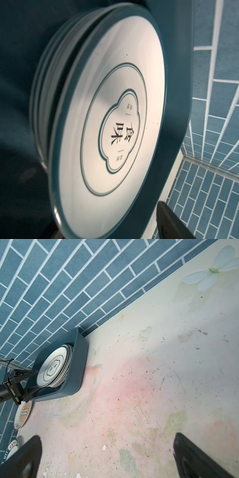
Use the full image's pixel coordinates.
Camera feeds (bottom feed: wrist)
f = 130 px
<question>Please report the distance between the fingertips and the teal plastic bin at [79, 365]. Measure in centimetres.</question>
<answer>38.5 centimeters</answer>
